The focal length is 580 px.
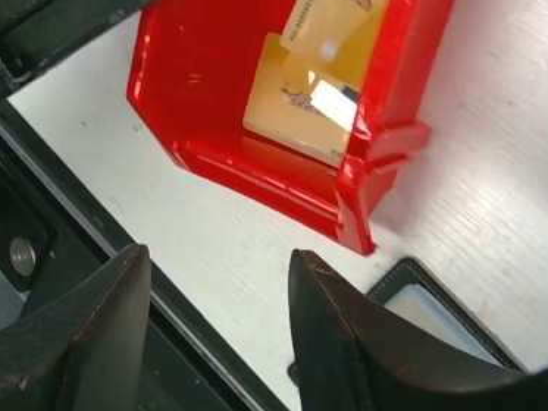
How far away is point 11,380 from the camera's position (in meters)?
0.06

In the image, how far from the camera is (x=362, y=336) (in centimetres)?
8.8

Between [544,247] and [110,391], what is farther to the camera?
[544,247]

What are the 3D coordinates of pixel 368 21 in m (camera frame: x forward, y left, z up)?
(0.262, -0.042, 0.083)

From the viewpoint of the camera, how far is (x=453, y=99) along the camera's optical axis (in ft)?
0.88

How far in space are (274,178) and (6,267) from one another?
292 millimetres

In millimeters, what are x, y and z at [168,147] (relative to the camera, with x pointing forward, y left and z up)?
(278, 52, 28)

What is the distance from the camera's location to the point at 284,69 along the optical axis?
0.29 m

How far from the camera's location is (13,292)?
459 mm

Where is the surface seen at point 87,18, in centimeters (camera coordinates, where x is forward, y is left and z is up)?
(23.4, 7.8, 7.9)

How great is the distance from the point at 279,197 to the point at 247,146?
44 mm

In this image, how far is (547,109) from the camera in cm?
24.9

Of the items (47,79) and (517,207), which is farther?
(47,79)

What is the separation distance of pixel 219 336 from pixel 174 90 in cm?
16.5

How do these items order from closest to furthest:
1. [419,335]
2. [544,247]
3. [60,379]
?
[60,379]
[419,335]
[544,247]

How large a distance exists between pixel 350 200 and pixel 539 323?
0.11m

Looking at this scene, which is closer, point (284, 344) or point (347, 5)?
point (347, 5)

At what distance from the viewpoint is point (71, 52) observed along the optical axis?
0.23m

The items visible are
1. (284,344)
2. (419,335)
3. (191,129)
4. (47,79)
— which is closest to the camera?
(419,335)

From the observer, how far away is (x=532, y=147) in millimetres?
255

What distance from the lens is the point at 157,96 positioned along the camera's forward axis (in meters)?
0.27

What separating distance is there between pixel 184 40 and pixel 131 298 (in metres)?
0.18

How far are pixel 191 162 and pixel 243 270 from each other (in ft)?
0.29
